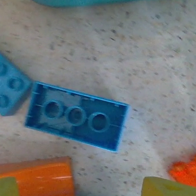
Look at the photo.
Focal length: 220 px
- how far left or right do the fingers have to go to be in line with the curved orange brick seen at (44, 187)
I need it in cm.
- left by 2.3 centimeters
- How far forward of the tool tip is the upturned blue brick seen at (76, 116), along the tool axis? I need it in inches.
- 2.4 inches
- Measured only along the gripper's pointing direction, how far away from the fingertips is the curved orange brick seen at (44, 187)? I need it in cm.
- 4.4 centimeters
